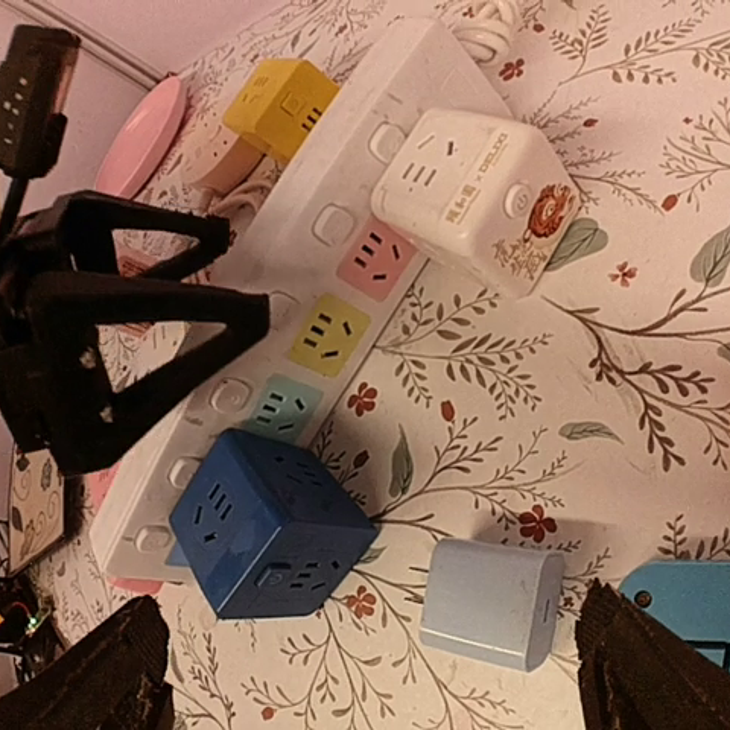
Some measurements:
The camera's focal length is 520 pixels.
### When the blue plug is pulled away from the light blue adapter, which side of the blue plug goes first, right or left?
right

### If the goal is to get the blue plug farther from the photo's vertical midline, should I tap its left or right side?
left

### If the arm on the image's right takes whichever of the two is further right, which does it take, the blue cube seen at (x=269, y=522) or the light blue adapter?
the light blue adapter

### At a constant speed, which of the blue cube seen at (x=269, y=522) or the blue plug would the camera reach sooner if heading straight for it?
the blue plug

